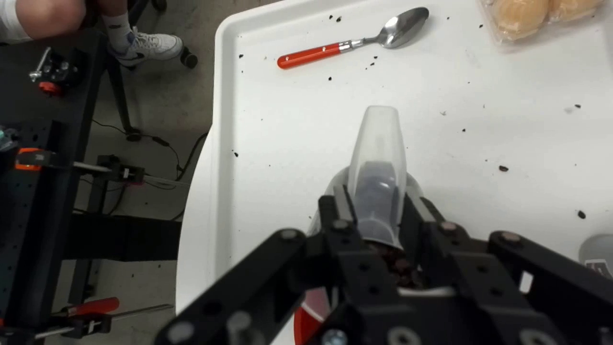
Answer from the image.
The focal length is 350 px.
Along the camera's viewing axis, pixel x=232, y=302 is 91 mm out.
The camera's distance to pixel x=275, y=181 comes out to 439 mm.
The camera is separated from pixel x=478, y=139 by 361 mm.
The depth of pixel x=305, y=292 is 123 mm.
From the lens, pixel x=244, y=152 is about 466 mm away.
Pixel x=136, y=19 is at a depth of 1626 mm.
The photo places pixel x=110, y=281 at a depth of 1485 mm.
